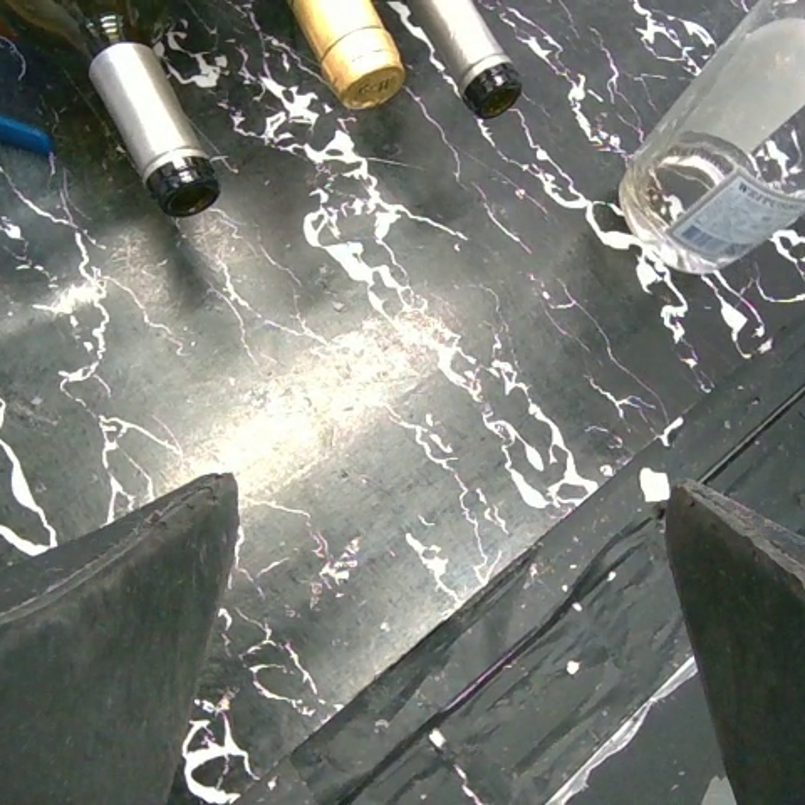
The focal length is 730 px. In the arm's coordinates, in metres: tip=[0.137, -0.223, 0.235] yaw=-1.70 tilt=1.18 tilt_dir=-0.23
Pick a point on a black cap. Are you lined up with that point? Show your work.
Black cap: at (495, 91)
Going straight down, the gripper lands at: (337, 572)
Offset right in the image ≈ 0.052 m
Offset up in the image ≈ 0.218 m
Image right, in the arm's axes = (cos(yaw), sin(yaw)) = (cos(-1.70), sin(-1.70)) = (-0.129, -0.992)
Image up, in the arm's axes = (-sin(yaw), cos(yaw)) = (0.992, -0.129)
Move = offset right × image right + offset up × image up = 0.052 × (-0.129, -0.992) + 0.218 × (0.992, -0.129) = (0.210, -0.080) m
New position = tip + move = (0.137, -0.223) + (0.210, -0.080) = (0.347, -0.303) m
Distance to move = √(0.210² + (-0.080)²) = 0.225 m
Lined up (within 0.02 m)? 0.225 ≥ 0.02, so no
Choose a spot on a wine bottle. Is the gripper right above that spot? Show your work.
Wine bottle: at (109, 41)
Going straight down, the gripper lands at: (337, 572)
Offset right in the image ≈ -0.115 m
Offset up in the image ≈ 0.206 m
Image right, in the arm's axes = (cos(yaw), sin(yaw)) = (cos(-1.70), sin(-1.70)) = (-0.129, -0.992)
Image up, in the arm's axes = (-sin(yaw), cos(yaw)) = (0.992, -0.129)
Move = offset right × image right + offset up × image up = -0.115 × (-0.129, -0.992) + 0.206 × (0.992, -0.129) = (0.219, 0.088) m
New position = tip + move = (0.137, -0.223) + (0.219, 0.088) = (0.356, -0.135) m
Distance to move = √(0.219² + 0.088²) = 0.236 m
Lined up (within 0.02 m)? 0.236 ≥ 0.02, so no
